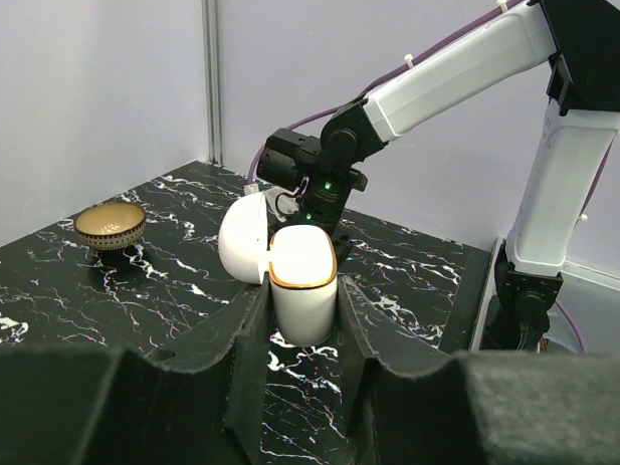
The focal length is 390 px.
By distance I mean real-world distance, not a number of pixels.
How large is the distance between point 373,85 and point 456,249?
17.20 inches

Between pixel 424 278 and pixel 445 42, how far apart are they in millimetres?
397

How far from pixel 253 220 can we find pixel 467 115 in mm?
721

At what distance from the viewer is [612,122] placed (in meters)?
0.366

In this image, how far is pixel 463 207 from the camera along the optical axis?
0.824 metres

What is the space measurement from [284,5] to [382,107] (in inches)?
20.90

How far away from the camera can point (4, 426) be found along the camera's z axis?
30 mm

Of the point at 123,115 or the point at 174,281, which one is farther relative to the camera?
the point at 123,115

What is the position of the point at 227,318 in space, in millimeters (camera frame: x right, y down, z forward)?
(-21, 22, 98)

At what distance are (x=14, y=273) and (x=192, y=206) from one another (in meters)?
0.329

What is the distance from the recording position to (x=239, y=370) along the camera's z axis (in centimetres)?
7.1

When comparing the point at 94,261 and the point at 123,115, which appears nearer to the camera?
the point at 94,261

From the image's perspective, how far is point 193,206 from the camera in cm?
82.2

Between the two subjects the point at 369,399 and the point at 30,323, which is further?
the point at 30,323

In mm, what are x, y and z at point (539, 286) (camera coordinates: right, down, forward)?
(275, 65, 468)

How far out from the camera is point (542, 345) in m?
0.564

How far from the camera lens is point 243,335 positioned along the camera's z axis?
8.8 centimetres

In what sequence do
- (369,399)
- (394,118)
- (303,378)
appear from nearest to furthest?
(369,399) < (394,118) < (303,378)

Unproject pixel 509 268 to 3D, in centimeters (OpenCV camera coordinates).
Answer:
(24.4, 4.4, 47.6)

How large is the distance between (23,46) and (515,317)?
0.807 meters

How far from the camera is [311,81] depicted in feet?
2.807

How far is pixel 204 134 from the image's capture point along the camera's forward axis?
1025 millimetres

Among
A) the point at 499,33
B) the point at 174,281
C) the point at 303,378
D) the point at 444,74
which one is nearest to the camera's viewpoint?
the point at 499,33
